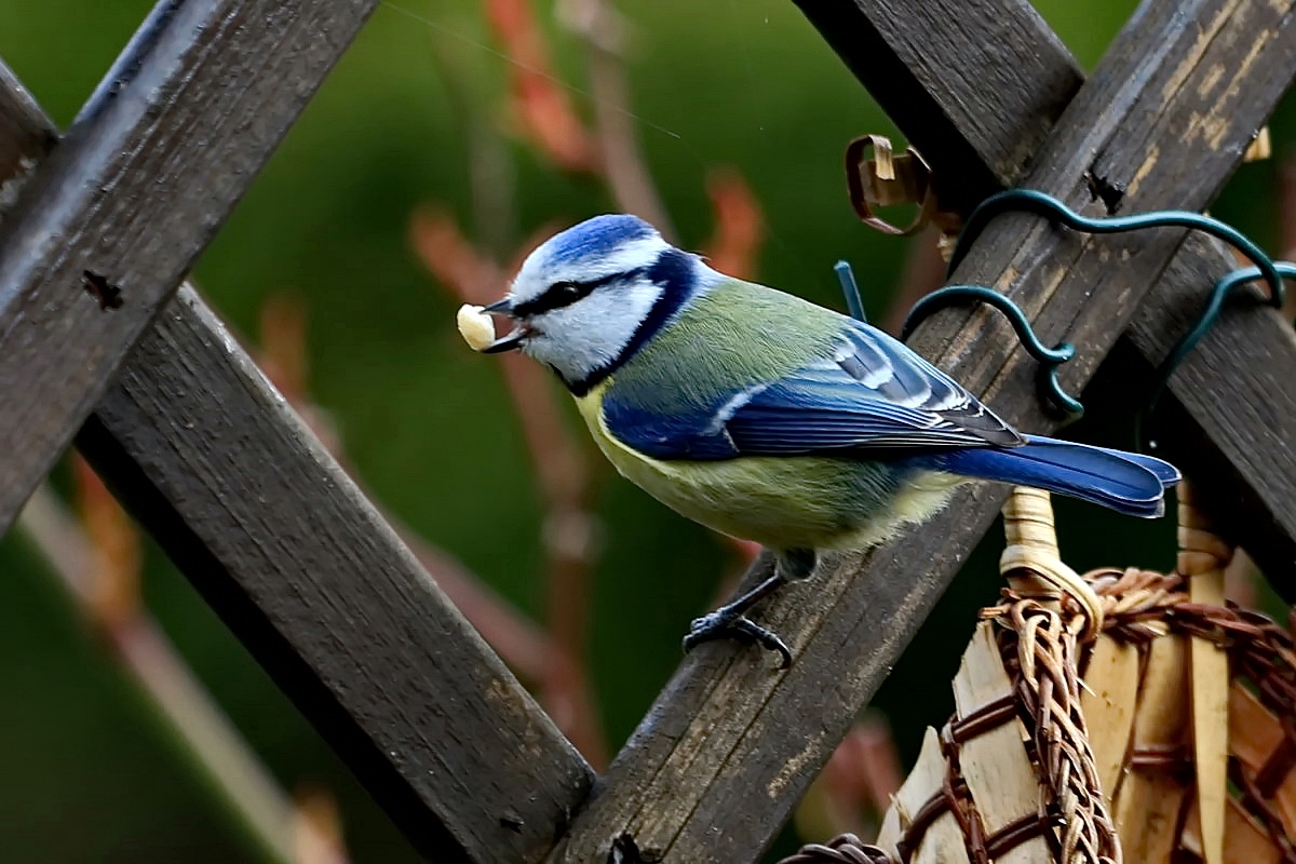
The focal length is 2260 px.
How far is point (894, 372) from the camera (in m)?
0.353
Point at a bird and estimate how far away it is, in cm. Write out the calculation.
Position in the image: (772, 407)
Opposite edges: (493, 304), (1156, 515)
Size in pixels = √((1156 - 493)² + (515 - 304)²) = 696 px
Real size ≈ 11.2 cm
Depth = focal length × real size / size in pixels = 2260 × 11.2 / 696 = 36.4 cm
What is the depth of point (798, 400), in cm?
36.5
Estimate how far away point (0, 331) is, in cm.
27.3
